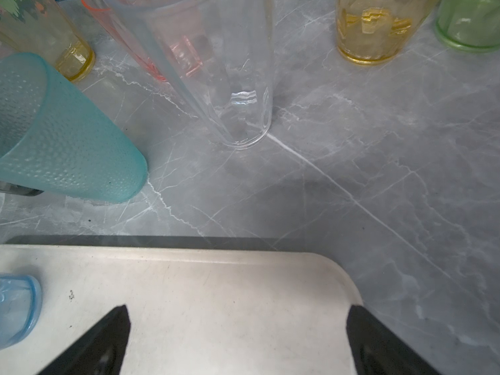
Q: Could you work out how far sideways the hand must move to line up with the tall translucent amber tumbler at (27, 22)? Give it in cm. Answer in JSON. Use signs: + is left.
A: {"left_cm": 22.5}
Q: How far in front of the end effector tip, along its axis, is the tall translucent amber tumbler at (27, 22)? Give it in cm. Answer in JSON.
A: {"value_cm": 23.6}
